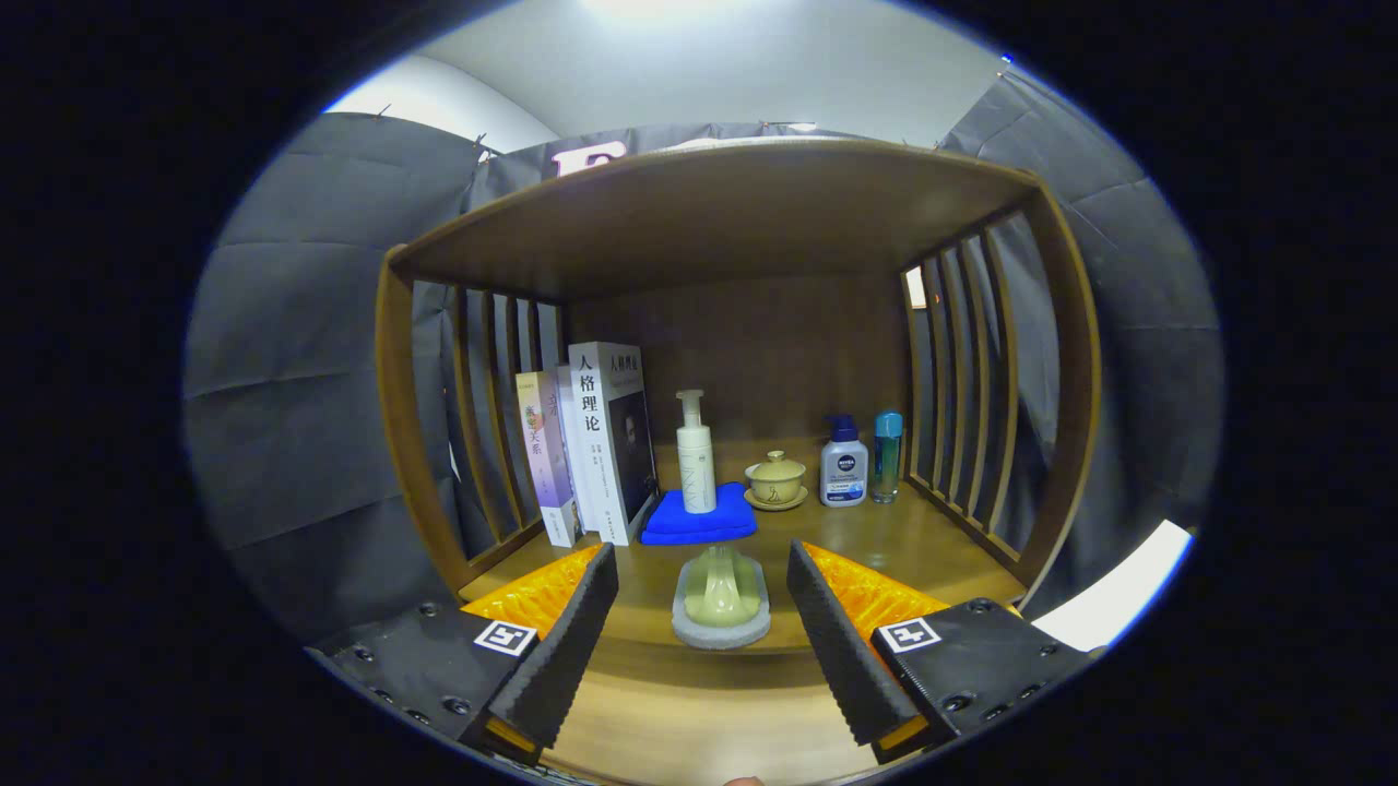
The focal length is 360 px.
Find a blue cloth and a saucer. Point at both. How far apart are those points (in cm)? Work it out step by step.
Blue cloth: pixel (677, 527), depth ≈ 38.6 cm
Saucer: pixel (783, 505), depth ≈ 43.0 cm
Difference across the image ≈ 13.1 cm
Depth difference = 43.0 − 38.6 = 4.4 cm
Straight-line distance = √(difference across the image² + depth difference²) = √(13.1² + 4.4²) = 13.8 cm
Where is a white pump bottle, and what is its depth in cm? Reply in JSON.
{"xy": [691, 435], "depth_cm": 42.8}
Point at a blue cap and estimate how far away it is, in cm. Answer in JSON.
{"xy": [890, 421], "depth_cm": 40.0}
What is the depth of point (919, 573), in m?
0.254
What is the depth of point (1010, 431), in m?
0.232
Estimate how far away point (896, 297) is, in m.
0.461
